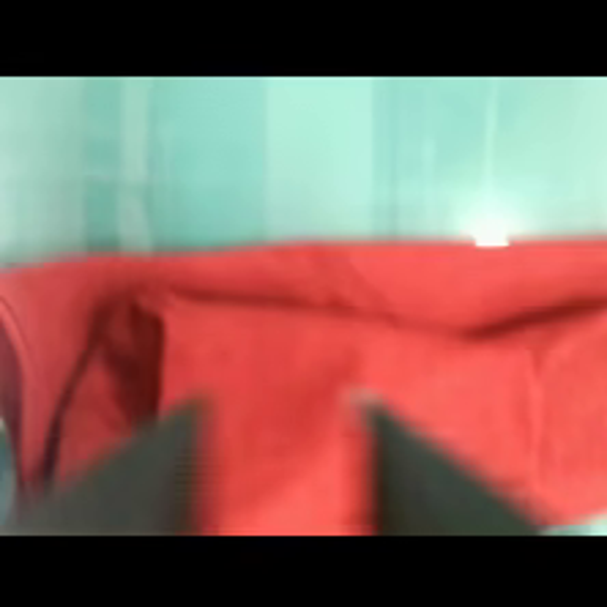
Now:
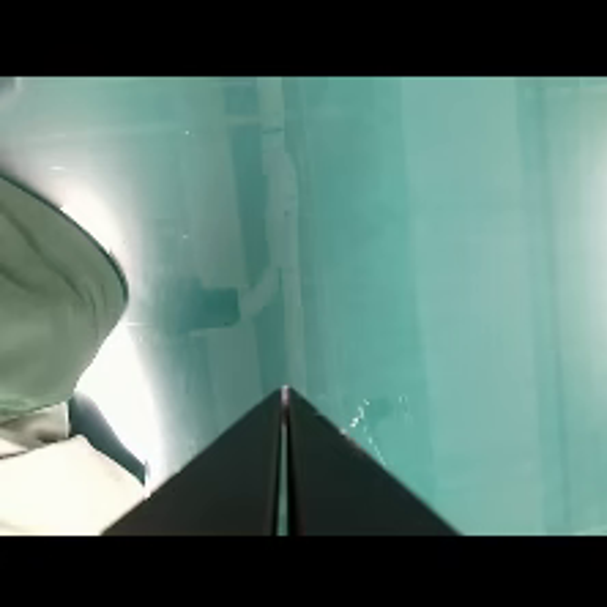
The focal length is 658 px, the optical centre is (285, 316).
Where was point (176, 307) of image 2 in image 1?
out of view
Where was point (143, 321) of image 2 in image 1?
out of view
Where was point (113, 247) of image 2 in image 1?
out of view
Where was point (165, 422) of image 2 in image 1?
out of view
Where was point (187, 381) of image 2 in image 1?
out of view
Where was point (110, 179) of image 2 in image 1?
out of view
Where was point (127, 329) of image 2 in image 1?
out of view
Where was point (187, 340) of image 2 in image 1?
out of view
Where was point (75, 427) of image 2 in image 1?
out of view
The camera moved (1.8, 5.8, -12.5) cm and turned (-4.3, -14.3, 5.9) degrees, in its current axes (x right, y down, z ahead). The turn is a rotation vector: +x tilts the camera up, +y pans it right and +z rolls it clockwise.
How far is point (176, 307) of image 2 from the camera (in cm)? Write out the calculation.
Match in image 1: out of view, so can't triangulate
Estimated depth ~ 38.2 cm
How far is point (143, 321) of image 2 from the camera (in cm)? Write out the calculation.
Match in image 1: out of view, so can't triangulate
Estimated depth ~ 38.2 cm
